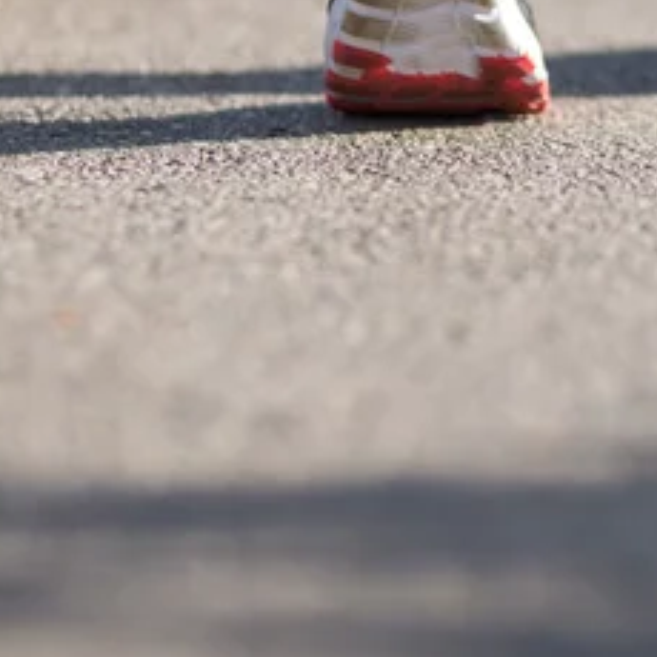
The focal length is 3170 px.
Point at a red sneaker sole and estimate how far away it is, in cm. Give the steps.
Pixel: (432, 87)
Opposite edges: (327, 84), (547, 92)
Span in the image = sqrt((547 - 327)^2 + (92 - 84)^2) = 220 px
Physical span ≈ 10.8 cm
Distance = focal length * physical span / span in the image = 3170 * 10.8 / 220 = 155.6 cm
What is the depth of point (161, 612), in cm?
104.2
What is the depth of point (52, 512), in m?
1.092
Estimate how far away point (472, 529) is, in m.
1.080
